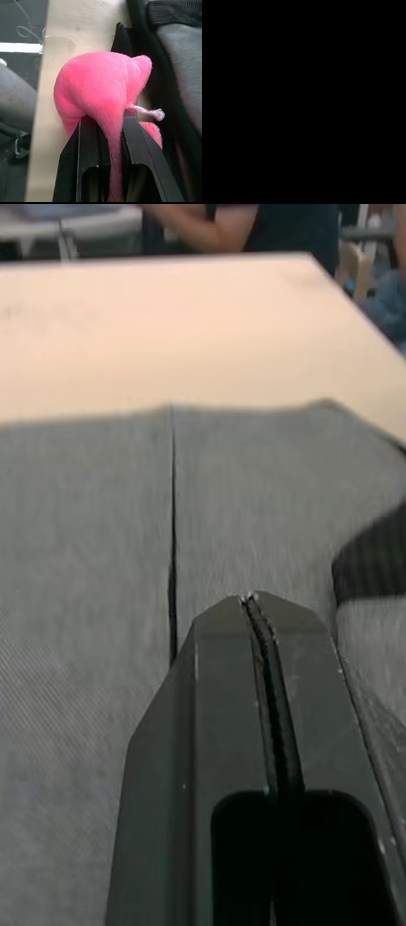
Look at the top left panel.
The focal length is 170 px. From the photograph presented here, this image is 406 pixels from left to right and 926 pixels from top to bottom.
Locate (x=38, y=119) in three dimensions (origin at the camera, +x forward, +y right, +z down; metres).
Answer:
(0.128, -0.049, 0.014)

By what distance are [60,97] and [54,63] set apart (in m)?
0.080

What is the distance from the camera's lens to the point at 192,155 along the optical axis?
109 millimetres

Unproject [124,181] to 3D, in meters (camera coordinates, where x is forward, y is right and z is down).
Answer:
(0.064, 0.009, 0.031)

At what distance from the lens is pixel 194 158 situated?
108 mm

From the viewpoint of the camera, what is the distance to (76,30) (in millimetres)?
186

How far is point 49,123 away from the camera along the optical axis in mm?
128

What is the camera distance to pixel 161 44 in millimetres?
140

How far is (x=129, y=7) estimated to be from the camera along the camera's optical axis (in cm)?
18.7

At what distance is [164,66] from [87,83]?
7.9 centimetres

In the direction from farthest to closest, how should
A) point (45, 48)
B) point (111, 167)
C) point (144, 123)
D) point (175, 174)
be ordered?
point (45, 48), point (175, 174), point (144, 123), point (111, 167)

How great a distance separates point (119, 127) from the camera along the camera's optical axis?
69 mm

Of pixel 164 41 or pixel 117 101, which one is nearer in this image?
pixel 117 101

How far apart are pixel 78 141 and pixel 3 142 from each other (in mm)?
896

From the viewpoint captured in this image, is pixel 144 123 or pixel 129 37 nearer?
pixel 144 123

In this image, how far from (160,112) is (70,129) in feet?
0.219

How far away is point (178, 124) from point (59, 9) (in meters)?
0.185

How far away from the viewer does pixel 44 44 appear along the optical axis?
0.545 feet

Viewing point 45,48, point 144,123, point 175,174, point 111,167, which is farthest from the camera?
point 45,48

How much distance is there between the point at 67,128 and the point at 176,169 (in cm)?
8.0

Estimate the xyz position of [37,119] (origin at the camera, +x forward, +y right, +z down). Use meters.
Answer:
(0.127, -0.050, 0.014)

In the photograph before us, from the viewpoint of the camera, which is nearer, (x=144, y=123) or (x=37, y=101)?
(x=144, y=123)

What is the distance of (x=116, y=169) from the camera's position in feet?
0.214
